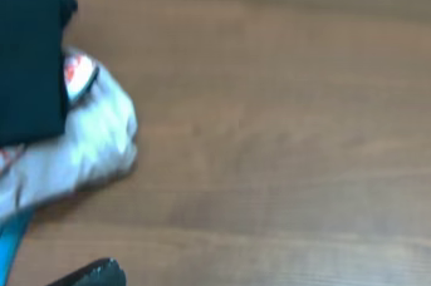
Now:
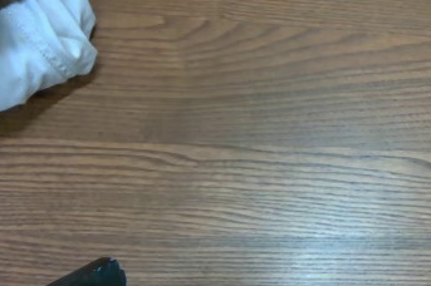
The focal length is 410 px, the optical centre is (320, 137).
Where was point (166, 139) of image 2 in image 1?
[189, 226]
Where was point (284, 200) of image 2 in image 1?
[295, 281]
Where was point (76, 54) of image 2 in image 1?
[121, 150]
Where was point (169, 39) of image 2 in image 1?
[197, 143]
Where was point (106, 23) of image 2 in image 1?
[145, 132]
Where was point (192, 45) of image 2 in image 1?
[216, 148]
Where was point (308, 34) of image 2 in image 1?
[315, 139]
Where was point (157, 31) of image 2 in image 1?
[187, 137]
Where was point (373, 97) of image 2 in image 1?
[374, 190]
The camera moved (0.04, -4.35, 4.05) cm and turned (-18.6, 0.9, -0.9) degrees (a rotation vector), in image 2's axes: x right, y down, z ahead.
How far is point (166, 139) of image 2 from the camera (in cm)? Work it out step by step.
Match in image 1: (189, 226)
Lens distortion: small
Corrected for the turn = (189, 226) rotated by (18.6, -0.9, 0.9) degrees = (184, 89)
Disparity in y = 89 - 139 = -50 px
Pixels from centre = 89 - 137 = -48 px
Depth = (focal length · move down - pixels from centre · move ahead) / disparity = (410 · (-4.35) - (-48) · 4.05) / (-50) = (-1783.5 - (-194.4)) / (-50) = -1589.1 / (-50) = 31.8 cm
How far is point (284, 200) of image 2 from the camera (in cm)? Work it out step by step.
Match in image 1: (295, 281)
Lens distortion: small
Corrected for the turn = (295, 281) rotated by (18.6, -0.9, 0.9) degrees = (289, 142)
Disparity in y = 142 - 200 = -58 px
Pixels from centre = 142 - 137 = 5 px
Depth = (focal length · move down - pixels from centre · move ahead) / disparity = (410 · (-4.35) - 5 · 4.05) / (-58) = (-1783.5 - 20.25) / (-58) = -1803.75 / (-58) = 31.1 cm
